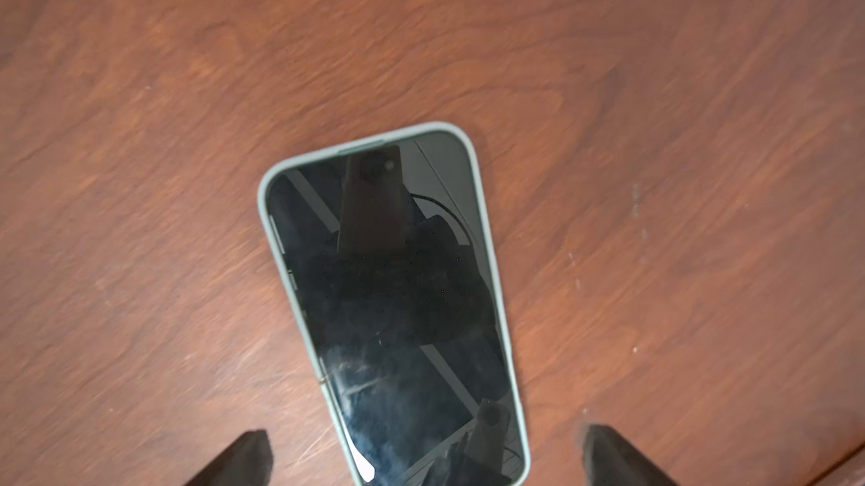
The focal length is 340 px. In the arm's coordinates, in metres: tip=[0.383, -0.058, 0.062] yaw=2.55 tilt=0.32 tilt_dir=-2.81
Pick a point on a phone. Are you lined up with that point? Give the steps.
Phone: at (394, 324)
Going straight down, the gripper lands at: (410, 360)
Gap right in the image ≈ -0.006 m
Gap up in the image ≈ 0.015 m
Image right, in the arm's axes = (cos(yaw), sin(yaw)) = (cos(2.55), sin(2.55)) = (-0.830, 0.558)
Image up, in the arm's axes = (-sin(yaw), cos(yaw)) = (-0.558, -0.830)
Move = gap right · image right + gap up · image up = -0.006 · (-0.830, 0.558) + 0.015 · (-0.558, -0.830) = (-0.003, -0.016) m
New position = tip + move = (0.383, -0.058) + (-0.003, -0.016) = (0.380, -0.074) m
Distance to move = √((-0.003)² + (-0.016)²) = 0.016 m
Lined up (within 0.02 m)? 0.016 < 0.02, so yes
